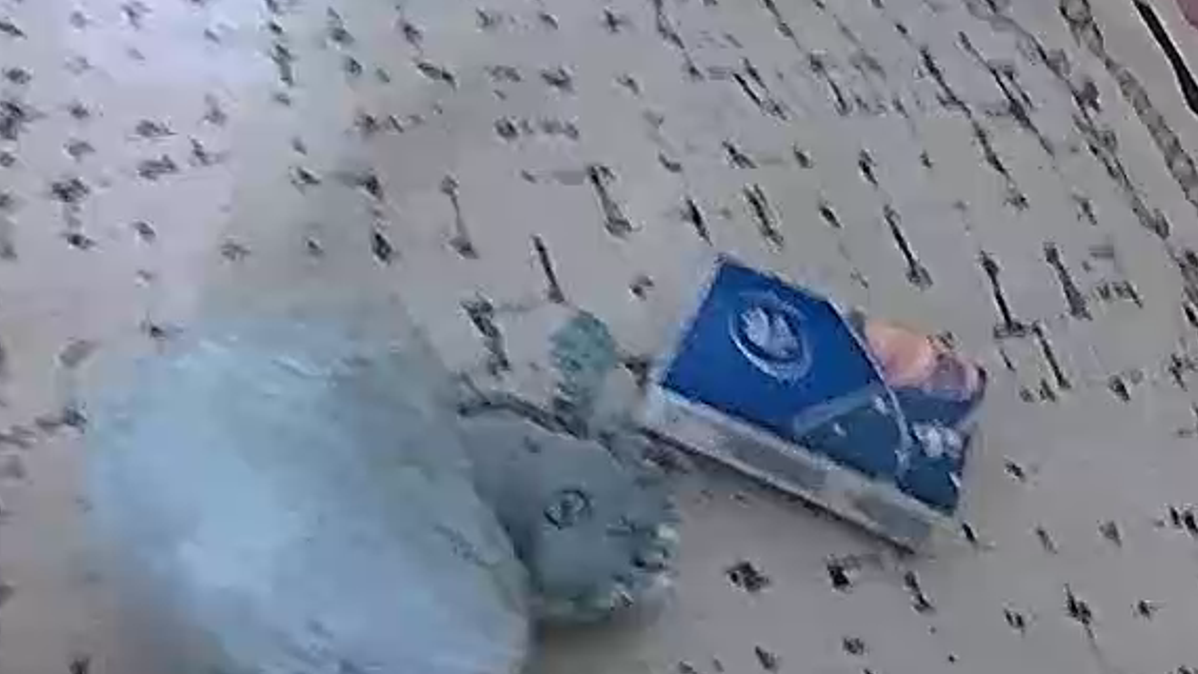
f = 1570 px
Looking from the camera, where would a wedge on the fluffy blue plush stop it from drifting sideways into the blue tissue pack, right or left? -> right
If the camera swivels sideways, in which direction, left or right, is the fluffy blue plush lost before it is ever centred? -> right
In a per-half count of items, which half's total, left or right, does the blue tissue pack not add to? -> left
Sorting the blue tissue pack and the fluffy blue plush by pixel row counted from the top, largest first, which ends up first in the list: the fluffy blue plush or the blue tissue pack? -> the fluffy blue plush
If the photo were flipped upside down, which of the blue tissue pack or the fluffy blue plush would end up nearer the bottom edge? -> the blue tissue pack
